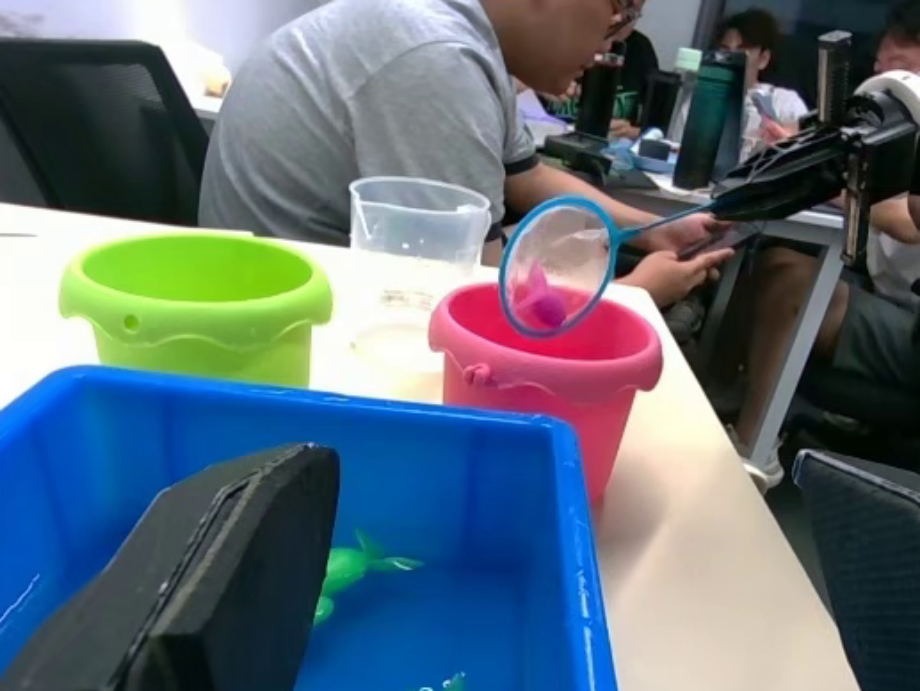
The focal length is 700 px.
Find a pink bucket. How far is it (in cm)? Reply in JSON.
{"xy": [581, 374], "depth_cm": 31.2}
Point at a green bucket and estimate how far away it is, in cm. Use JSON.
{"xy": [225, 307], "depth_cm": 30.6}
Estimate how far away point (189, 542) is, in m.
0.062
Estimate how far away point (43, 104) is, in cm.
88.9
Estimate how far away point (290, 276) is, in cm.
39.6
